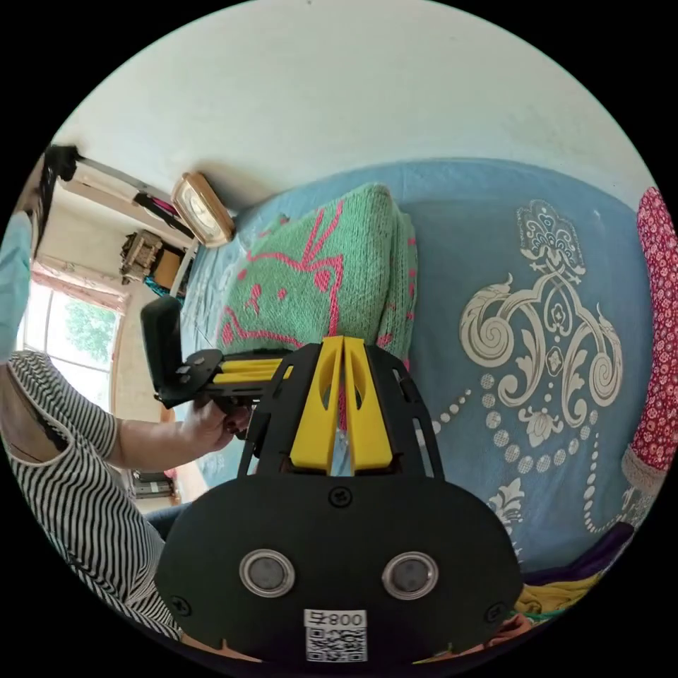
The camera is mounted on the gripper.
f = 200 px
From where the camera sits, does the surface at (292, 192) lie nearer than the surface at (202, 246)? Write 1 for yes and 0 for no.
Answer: 1
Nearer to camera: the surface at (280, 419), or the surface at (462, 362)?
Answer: The surface at (280, 419).
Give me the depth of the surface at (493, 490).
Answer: 0.14 m.
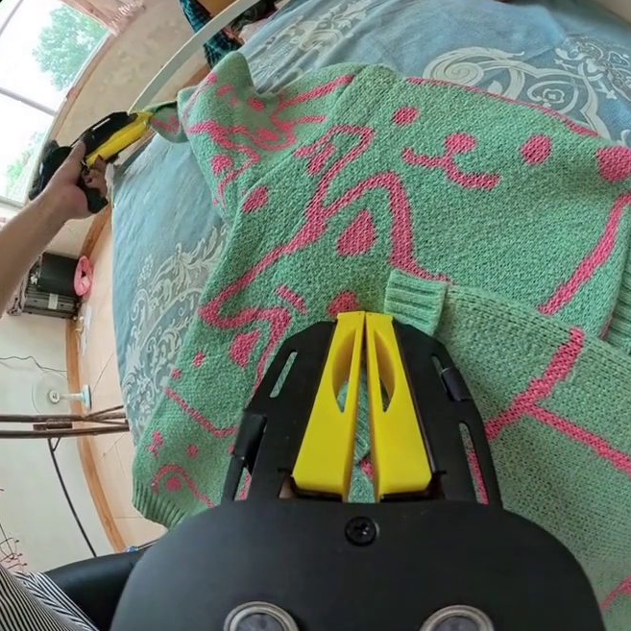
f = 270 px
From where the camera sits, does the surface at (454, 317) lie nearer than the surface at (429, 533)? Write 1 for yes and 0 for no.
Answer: 0
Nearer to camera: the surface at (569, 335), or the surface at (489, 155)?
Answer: The surface at (569, 335).
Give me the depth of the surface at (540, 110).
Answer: 0.11 m.
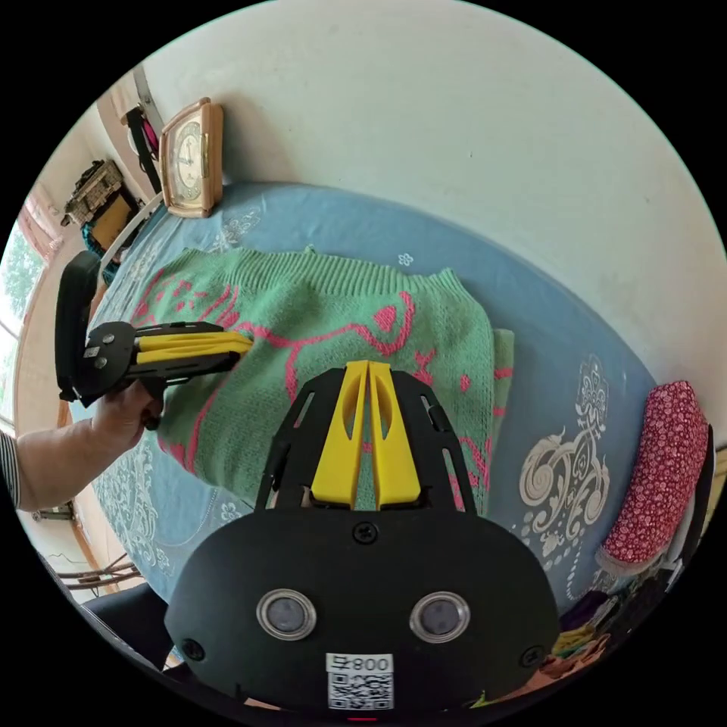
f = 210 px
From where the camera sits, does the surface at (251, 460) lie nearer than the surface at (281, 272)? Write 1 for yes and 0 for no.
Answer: 1
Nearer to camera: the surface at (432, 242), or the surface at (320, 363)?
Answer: The surface at (320, 363).
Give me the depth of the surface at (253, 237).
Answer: 0.31 m.
